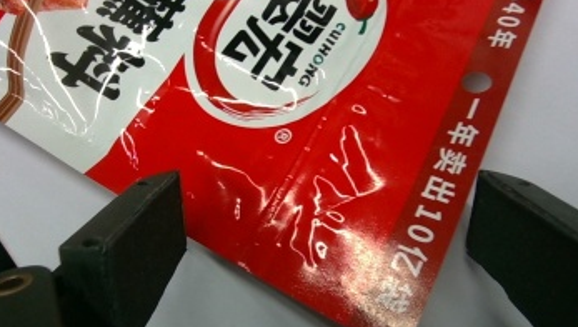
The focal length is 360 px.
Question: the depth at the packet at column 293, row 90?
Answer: 0.117 metres

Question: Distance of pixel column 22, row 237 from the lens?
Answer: 0.117 metres

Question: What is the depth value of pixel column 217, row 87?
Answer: 0.121 metres

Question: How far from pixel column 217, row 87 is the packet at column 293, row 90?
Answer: 0.026 metres

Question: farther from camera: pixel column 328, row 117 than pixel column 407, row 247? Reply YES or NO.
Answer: YES

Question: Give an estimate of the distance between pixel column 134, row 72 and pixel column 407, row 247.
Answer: 0.105 metres

